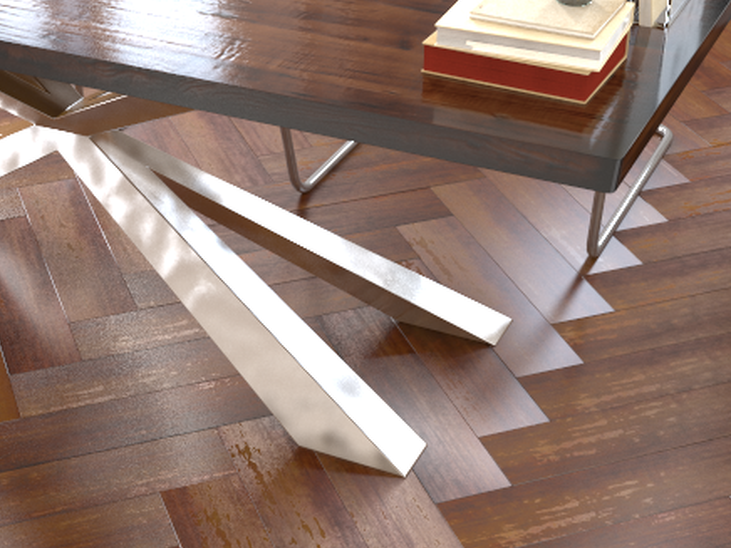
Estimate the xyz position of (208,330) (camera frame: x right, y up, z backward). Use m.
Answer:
(-0.27, -0.10, -2.52)

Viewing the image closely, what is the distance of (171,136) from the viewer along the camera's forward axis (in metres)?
3.44

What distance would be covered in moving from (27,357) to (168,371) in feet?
0.86

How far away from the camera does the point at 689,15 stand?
6.75 feet

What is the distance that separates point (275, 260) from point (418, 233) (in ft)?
1.01

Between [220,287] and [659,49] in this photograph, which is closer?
[659,49]

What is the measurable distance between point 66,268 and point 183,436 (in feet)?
2.00

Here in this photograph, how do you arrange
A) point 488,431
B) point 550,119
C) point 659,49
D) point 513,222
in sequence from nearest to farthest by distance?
point 550,119 < point 659,49 < point 488,431 < point 513,222

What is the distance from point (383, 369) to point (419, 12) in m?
0.78

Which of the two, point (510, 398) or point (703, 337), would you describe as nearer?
point (510, 398)

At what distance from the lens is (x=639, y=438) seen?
2.48m

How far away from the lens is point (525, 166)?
5.66 ft

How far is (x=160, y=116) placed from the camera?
2.45 metres

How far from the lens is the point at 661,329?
2766mm

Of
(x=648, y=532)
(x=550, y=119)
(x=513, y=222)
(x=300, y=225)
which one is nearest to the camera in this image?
(x=550, y=119)

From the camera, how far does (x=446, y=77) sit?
1.88 meters

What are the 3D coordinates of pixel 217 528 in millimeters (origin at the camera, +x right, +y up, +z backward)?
(-229, -393, -2267)

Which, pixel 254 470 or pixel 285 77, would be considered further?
pixel 254 470

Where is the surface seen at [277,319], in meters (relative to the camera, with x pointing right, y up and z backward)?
(-0.15, -0.08, -2.51)

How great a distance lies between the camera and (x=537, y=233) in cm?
306

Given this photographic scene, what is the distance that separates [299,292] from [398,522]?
0.69 metres

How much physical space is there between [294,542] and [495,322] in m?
0.69

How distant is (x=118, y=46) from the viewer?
1.96m
